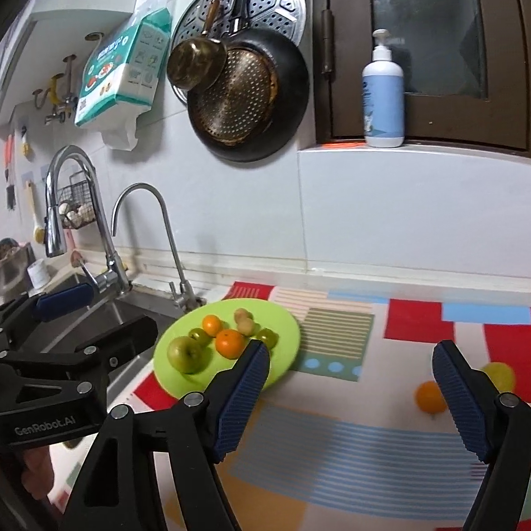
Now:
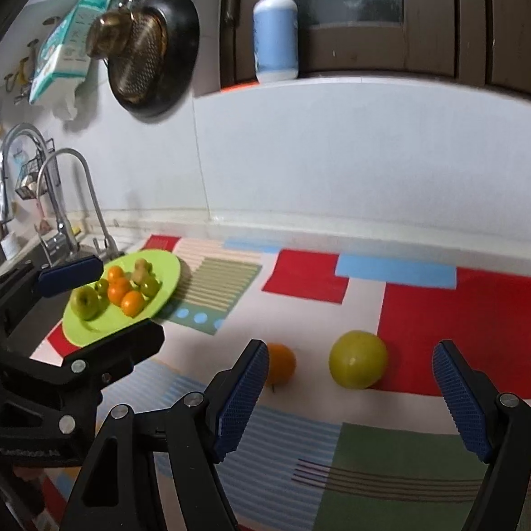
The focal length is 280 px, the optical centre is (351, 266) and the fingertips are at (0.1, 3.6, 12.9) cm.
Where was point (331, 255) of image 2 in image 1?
[435, 303]
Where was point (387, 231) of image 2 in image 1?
[479, 281]
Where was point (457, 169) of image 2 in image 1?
out of view
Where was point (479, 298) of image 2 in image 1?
out of view
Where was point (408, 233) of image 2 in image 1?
[494, 282]
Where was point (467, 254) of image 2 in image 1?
out of view
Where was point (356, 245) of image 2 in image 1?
[455, 294]
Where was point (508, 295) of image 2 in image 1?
out of view
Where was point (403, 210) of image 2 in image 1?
[492, 264]
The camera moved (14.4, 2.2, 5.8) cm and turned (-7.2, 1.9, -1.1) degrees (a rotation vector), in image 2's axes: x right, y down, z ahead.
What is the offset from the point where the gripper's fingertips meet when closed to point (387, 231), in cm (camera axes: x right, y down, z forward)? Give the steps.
Same point in image 1: (479, 281)
Lens distortion: too large to triangulate
Estimated depth ≈ 36.5 cm
Right of the camera ≈ 4.8 cm
Down from the camera ≈ -4.7 cm
From the fingertips = (right, down, depth) - fingertips = (4.8, -4.7, 36.5) - (0.1, 3.6, 12.9) = (4.7, -8.3, 23.6) cm
Between the fingers? no
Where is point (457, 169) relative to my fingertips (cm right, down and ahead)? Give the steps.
Same point in image 1: out of view, so can't triangulate
Estimated depth ≈ 30.7 cm
Right of the camera ≈ 12.8 cm
Down from the camera ≈ -11.7 cm
From the fingertips = (right, down, depth) - fingertips = (12.8, -11.7, 30.7) - (0.1, 3.6, 12.9) = (12.7, -15.3, 17.8) cm
Between the fingers? no
